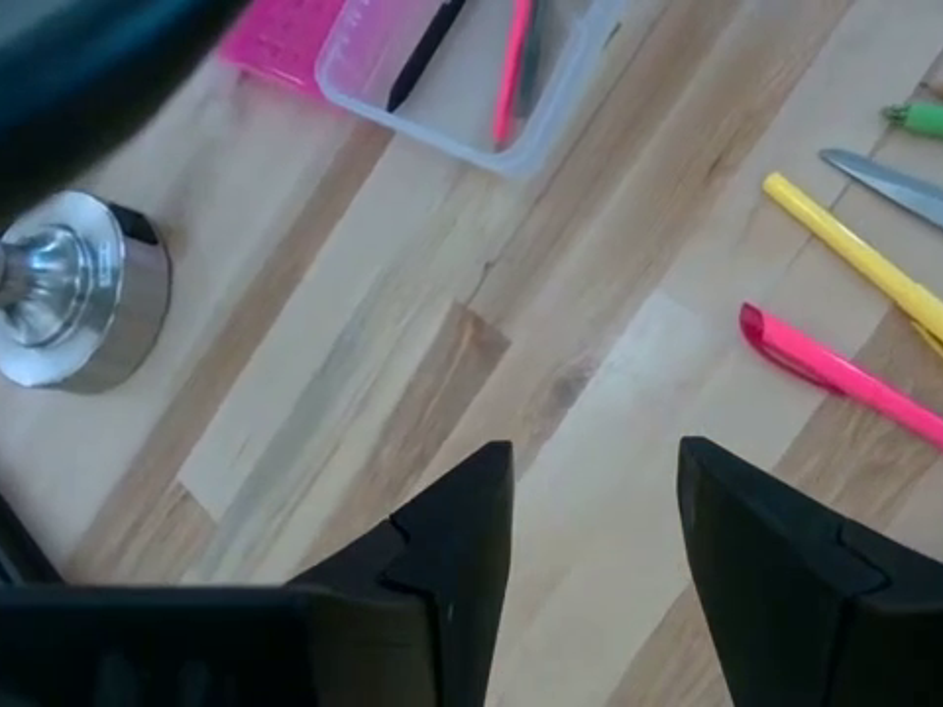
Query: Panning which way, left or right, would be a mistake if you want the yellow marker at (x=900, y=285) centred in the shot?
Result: left
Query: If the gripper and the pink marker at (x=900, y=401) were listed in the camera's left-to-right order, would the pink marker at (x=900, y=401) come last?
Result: yes
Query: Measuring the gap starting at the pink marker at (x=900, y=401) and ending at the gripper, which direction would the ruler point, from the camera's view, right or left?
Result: left
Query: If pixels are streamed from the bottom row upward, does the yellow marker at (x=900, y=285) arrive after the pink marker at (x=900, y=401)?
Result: yes
